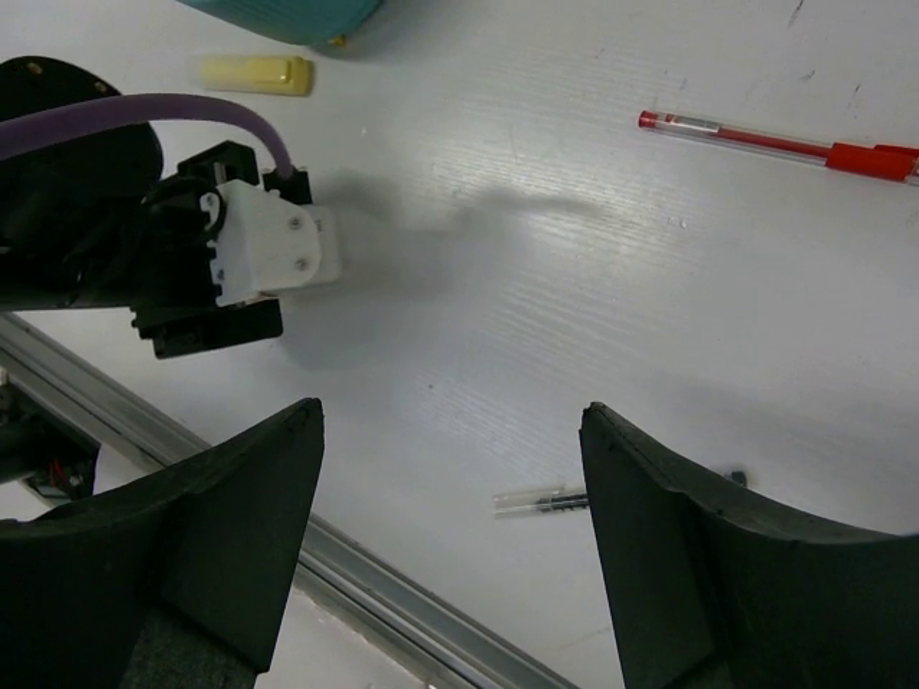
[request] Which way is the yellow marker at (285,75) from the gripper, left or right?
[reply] left
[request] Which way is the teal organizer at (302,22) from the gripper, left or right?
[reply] left
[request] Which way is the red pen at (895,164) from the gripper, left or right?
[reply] right
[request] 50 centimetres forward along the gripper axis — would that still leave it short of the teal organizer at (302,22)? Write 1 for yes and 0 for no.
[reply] 0
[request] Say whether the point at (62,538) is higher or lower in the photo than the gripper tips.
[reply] lower
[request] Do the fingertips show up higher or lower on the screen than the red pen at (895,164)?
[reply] lower
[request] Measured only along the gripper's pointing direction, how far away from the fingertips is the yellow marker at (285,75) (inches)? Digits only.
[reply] 11.5
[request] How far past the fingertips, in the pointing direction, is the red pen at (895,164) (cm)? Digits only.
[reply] 12.0
